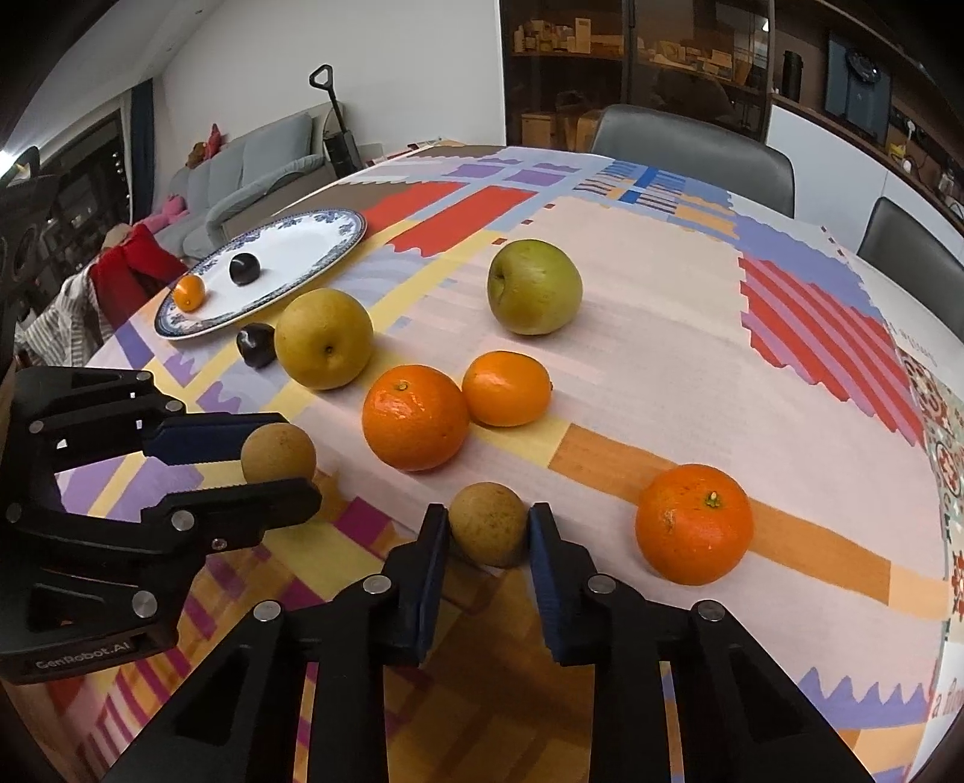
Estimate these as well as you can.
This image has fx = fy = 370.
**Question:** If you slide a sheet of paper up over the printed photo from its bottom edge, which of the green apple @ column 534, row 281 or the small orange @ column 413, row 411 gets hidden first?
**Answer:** the small orange

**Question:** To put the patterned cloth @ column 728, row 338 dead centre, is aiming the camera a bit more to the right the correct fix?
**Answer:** yes

